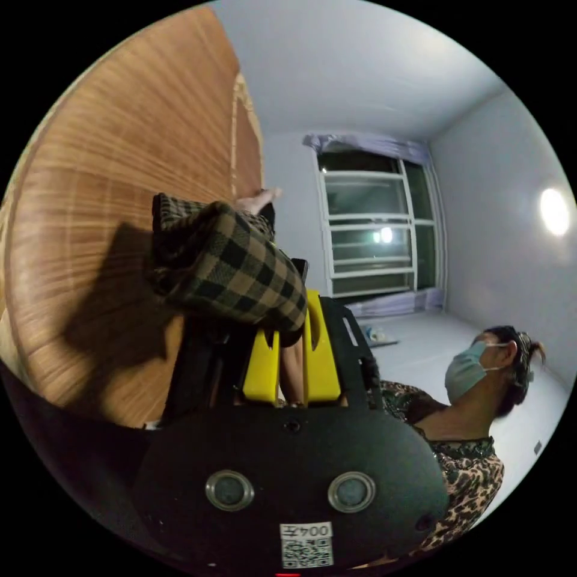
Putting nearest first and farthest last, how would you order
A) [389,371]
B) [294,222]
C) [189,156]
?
1. [189,156]
2. [389,371]
3. [294,222]

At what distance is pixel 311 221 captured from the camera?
231.6cm

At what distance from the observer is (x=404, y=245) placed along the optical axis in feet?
8.353

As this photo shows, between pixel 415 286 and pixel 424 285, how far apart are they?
280 mm

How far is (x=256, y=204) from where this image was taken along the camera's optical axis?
84.7 centimetres

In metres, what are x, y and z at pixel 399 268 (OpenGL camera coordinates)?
(1.926, 0.448, -2.630)

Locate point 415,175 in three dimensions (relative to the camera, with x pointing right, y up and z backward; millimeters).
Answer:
(2367, 2242, -2204)

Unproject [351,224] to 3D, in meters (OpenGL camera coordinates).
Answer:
(0.970, 1.096, -2.462)

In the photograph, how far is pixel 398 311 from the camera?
2.599 m

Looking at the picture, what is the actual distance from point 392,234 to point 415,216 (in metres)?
0.658

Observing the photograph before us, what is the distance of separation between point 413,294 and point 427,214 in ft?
5.126

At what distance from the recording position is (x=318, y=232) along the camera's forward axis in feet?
7.731

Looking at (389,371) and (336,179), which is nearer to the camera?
(389,371)

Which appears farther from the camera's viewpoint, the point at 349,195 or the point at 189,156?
the point at 349,195

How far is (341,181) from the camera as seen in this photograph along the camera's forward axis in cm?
234.2

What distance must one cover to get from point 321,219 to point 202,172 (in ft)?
6.899

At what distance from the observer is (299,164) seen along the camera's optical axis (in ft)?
7.019

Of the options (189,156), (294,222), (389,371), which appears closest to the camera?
(189,156)

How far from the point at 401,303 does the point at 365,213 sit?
63.90 inches

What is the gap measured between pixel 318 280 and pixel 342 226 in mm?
930

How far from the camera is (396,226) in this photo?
2.445 m

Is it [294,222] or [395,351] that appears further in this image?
[294,222]

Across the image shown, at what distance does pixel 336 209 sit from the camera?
2.424 meters
